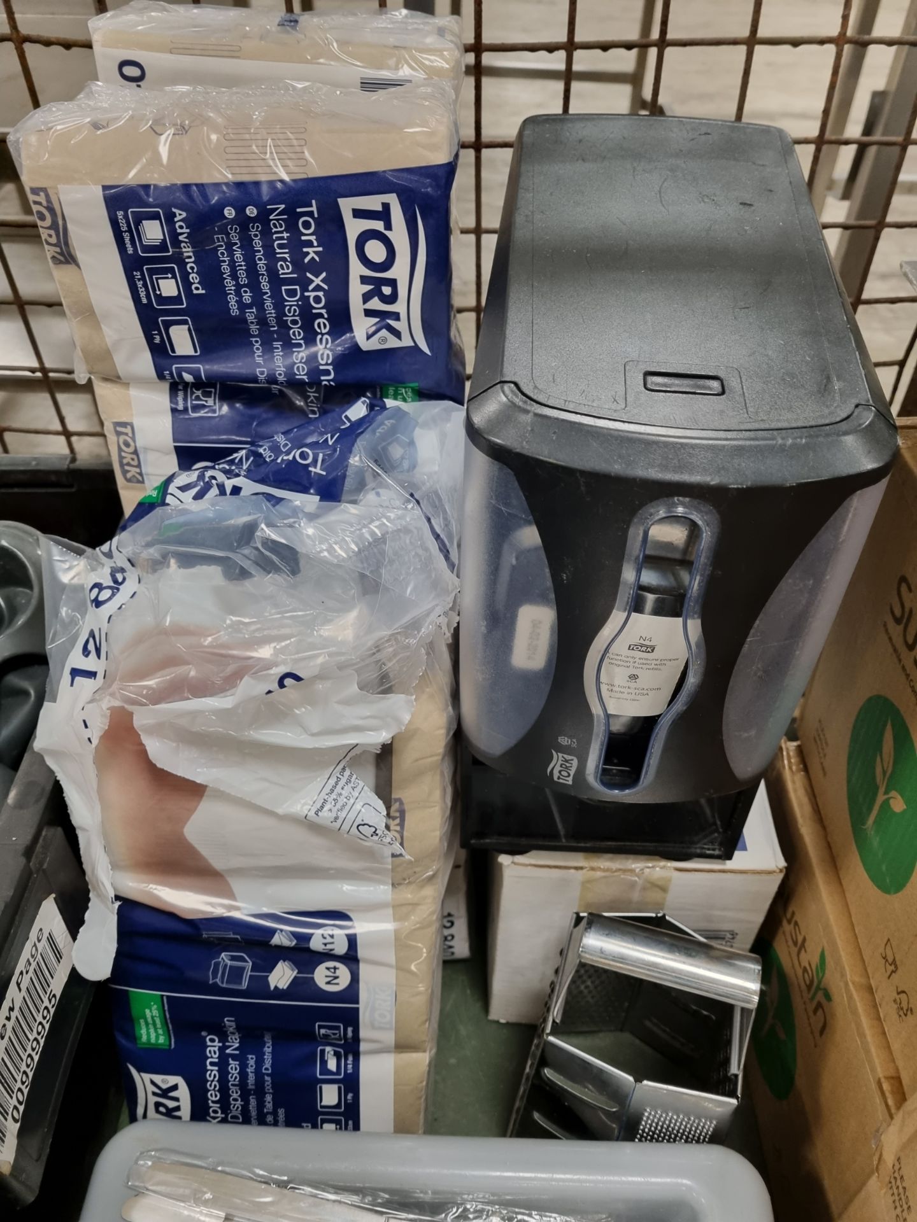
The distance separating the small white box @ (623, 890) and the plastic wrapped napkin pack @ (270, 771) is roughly 0.227 m.
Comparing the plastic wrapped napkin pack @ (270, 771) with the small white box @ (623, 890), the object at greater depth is the small white box.
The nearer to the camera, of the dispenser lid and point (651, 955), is the dispenser lid.
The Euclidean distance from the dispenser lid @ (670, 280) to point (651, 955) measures 0.334 m.
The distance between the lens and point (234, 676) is 0.634 m.
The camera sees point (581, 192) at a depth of 0.651 m.
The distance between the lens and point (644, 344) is 0.576 m.
